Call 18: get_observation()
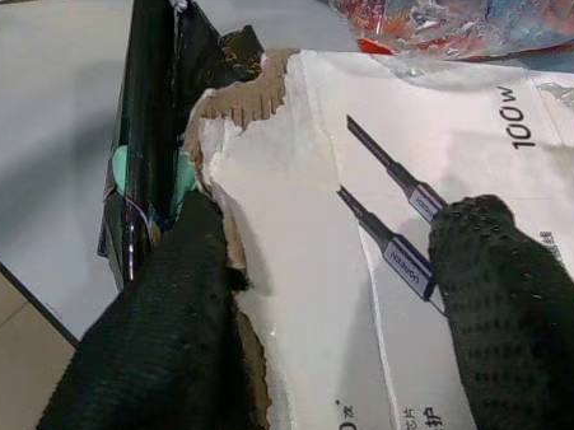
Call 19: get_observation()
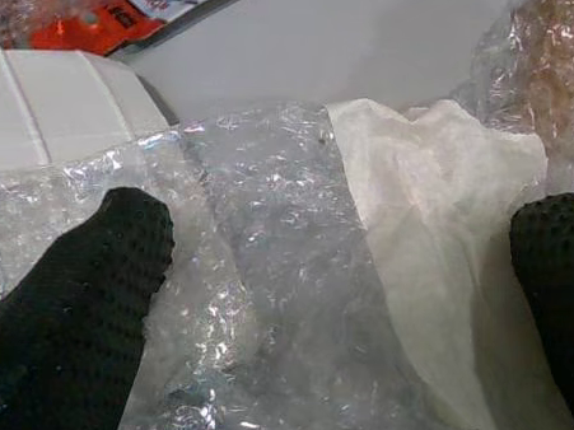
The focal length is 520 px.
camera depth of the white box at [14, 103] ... 140 millimeters.
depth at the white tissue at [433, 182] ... 108 millimeters.
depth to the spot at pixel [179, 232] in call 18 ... 83 millimeters.
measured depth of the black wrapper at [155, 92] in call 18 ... 124 millimeters.
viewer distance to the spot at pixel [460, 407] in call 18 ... 91 millimeters.
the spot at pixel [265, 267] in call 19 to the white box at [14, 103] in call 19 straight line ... 89 millimeters.
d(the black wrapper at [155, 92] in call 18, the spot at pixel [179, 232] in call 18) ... 54 millimeters.
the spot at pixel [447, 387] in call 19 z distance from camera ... 89 millimeters.
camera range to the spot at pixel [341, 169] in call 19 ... 113 millimeters.
